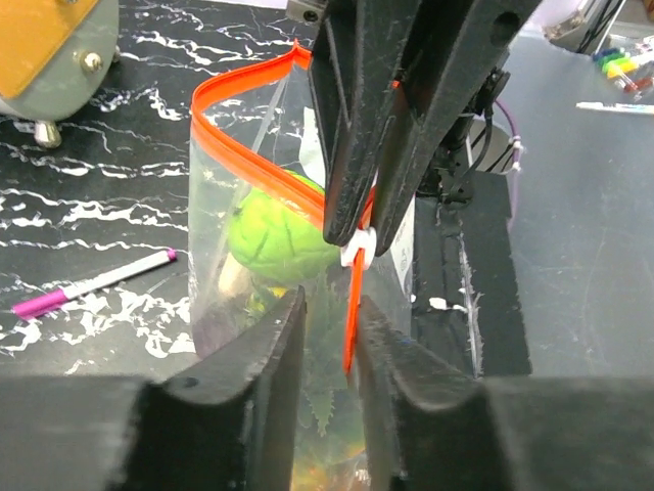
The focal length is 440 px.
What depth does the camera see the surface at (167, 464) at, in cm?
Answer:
The z-distance from the camera to the surface at (167, 464) is 4.6 cm.
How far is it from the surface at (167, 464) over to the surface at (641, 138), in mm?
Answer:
The estimated distance from the surface at (641, 138) to the surface at (167, 464) is 722 mm.
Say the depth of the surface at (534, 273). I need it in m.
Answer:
In camera coordinates, the surface at (534, 273) has a depth of 0.460 m.
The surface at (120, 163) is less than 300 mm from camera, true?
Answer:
No
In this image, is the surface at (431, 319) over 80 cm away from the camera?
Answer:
No
